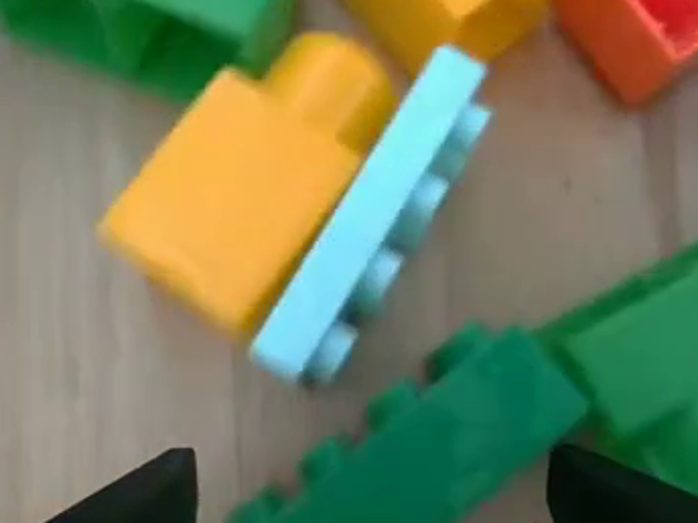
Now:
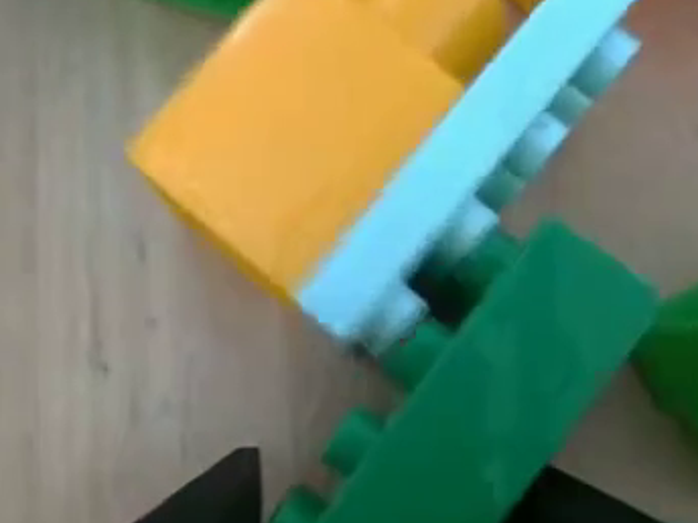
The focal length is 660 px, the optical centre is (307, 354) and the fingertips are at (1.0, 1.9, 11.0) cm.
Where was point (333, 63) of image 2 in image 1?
[256, 149]
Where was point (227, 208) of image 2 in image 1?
[191, 267]
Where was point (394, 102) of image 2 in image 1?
[303, 176]
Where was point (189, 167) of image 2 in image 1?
[159, 235]
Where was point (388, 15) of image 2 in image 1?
[299, 109]
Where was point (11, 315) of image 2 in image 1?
out of view
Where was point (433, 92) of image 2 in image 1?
[340, 165]
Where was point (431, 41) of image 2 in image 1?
[334, 127]
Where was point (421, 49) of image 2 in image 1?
[327, 134]
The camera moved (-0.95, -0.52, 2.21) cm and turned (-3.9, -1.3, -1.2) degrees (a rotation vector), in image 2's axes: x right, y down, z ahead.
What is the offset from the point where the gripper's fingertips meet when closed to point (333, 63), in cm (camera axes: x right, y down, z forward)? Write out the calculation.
Match in image 1: (256, 149)
Lens distortion: small
With the camera's turn undone = (256, 149) rotated by (3.9, 1.3, 1.2) degrees = (275, 98)
Disparity in x = 275 - 333 = -58 px
Pixels from centre = 275 - 307 = -32 px
Depth = (focal length * move right - pixels from centre * move ahead) / disparity = (660 * (-0.95) - (-32) * 2.21) / (-58) = (-627 - (-70.72)) / (-58) = -556.28 / (-58) = 9.6 cm
Right of the camera = (x - centre x) * depth / focal length = (333 - 307) * 9.6 / 660 = 0.4 cm
Down from the camera = (y - centre y) * depth / focal length = (63 - 354) * 9.6 / 660 = -4.2 cm
From the fingertips = (right, down, depth) - fingertips = (0.4, -4.2, 9.6) - (1.0, 1.9, 11.0) = (-0.6, -6.1, -1.4) cm
Between the fingers? no
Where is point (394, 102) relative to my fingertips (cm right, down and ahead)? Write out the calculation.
Match in image 1: (303, 176)
Lens distortion: small
With the camera's turn undone = (303, 176) rotated by (3.9, 1.3, 1.2) degrees = (322, 127)
Disparity in x = 322 - 394 = -72 px
Pixels from centre = 322 - 307 = 15 px
Depth = (focal length * move right - pixels from centre * move ahead) / disparity = (660 * (-0.95) - 15 * 2.21) / (-72) = (-627 - 33.15) / (-72) = -660.15 / (-72) = 9.2 cm
Right of the camera = (x - centre x) * depth / focal length = (394 - 307) * 9.2 / 660 = 1.2 cm
Down from the camera = (y - centre y) * depth / focal length = (102 - 354) * 9.2 / 660 = -3.5 cm
From the fingertips = (right, down, depth) - fingertips = (1.2, -3.5, 9.2) - (1.0, 1.9, 11.0) = (0.2, -5.4, -1.8) cm
Between the fingers? no
